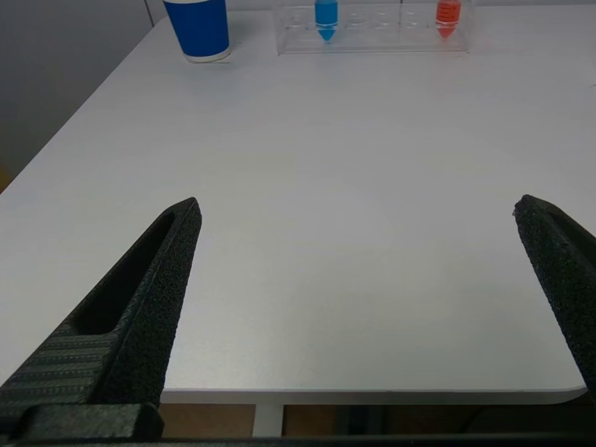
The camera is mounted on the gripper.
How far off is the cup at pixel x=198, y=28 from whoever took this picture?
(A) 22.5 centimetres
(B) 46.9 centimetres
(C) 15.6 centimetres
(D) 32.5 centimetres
B
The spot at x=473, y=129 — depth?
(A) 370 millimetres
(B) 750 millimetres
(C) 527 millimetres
A
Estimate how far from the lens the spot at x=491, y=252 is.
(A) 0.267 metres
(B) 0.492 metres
A
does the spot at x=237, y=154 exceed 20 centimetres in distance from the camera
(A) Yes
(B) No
A
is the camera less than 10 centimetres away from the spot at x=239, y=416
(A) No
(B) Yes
A
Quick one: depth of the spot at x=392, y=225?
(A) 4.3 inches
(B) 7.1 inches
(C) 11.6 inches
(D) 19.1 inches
C
